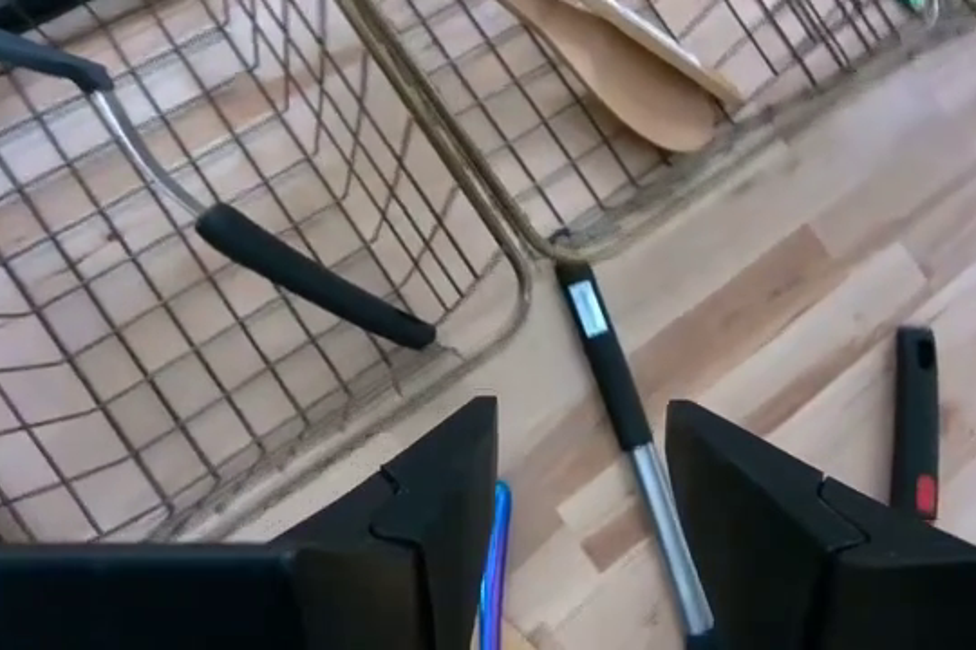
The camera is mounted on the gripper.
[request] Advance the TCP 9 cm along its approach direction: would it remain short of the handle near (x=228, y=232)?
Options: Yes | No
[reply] Yes
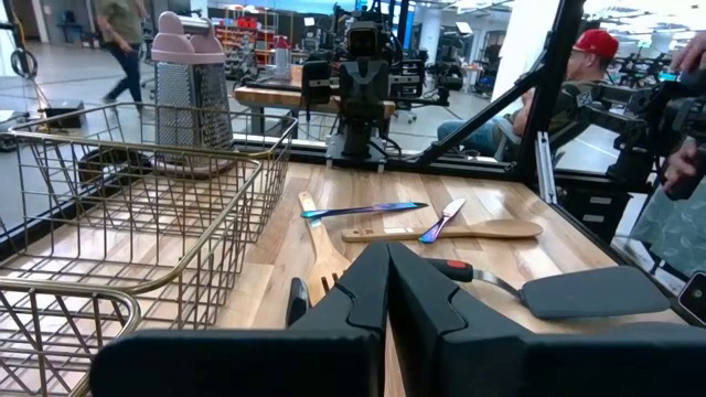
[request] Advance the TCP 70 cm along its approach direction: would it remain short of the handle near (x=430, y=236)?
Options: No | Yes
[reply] No
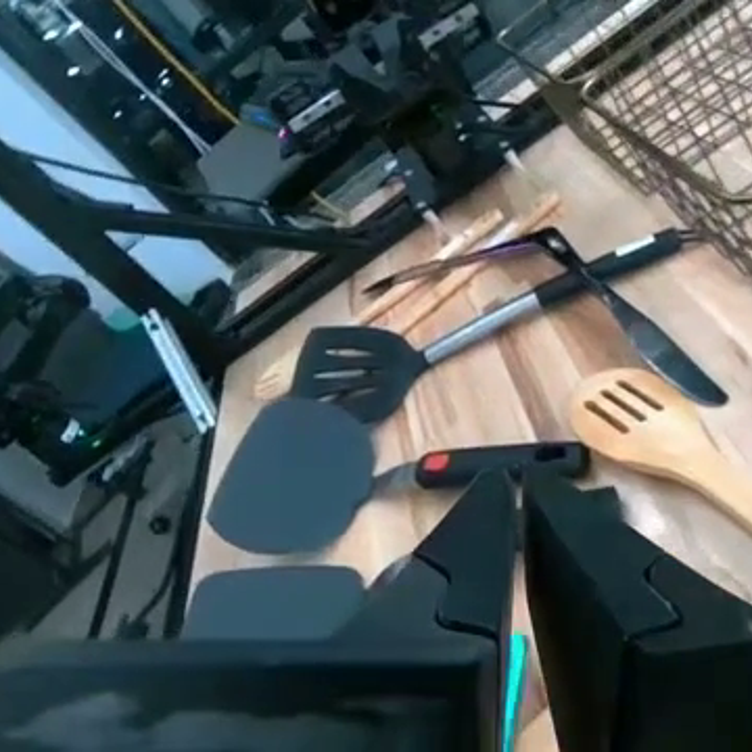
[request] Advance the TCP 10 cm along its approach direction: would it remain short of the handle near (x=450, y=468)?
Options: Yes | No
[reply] Yes
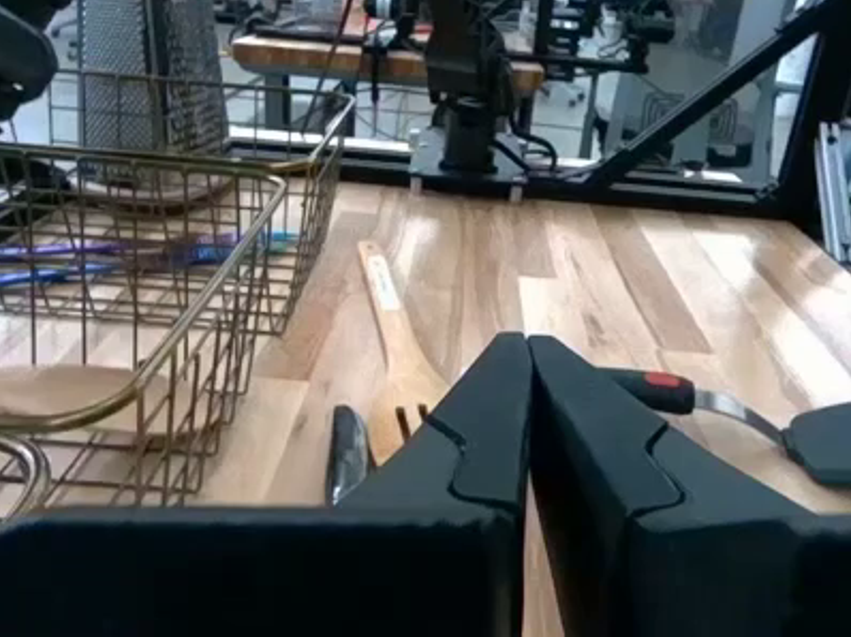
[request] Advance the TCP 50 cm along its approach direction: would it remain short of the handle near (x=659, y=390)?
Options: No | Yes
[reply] No
